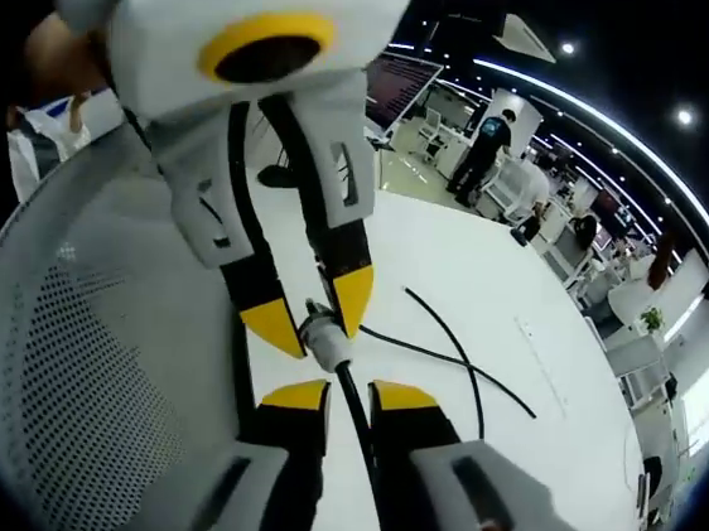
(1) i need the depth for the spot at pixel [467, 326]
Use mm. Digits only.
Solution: 460
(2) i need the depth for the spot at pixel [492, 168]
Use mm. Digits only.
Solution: 3298
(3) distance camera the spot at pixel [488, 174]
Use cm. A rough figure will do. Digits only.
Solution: 335
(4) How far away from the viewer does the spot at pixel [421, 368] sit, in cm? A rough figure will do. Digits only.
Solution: 35
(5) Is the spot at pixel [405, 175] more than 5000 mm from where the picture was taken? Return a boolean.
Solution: false
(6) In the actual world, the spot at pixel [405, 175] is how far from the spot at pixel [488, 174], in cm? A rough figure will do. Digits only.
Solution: 125
